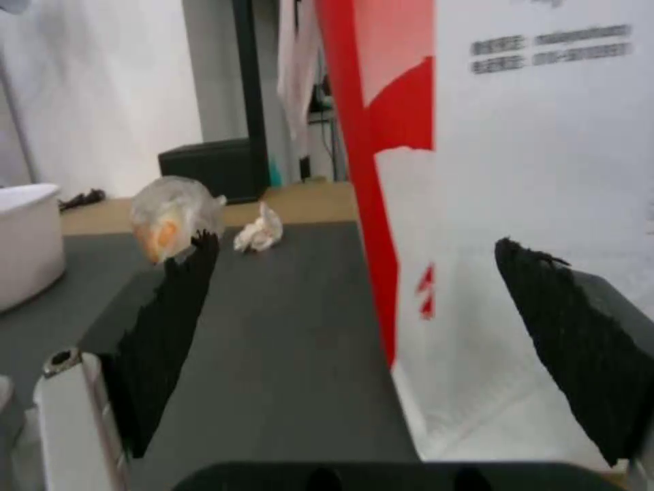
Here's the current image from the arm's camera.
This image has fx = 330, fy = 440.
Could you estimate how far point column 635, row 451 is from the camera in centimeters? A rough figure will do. ~7 cm
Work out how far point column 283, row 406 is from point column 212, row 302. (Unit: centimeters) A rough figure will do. ~17 cm
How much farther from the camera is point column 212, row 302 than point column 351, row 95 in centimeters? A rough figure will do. ~18 cm
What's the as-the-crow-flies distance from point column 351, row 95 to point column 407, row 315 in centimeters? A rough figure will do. ~10 cm
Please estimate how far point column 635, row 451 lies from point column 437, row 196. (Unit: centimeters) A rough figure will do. ~10 cm
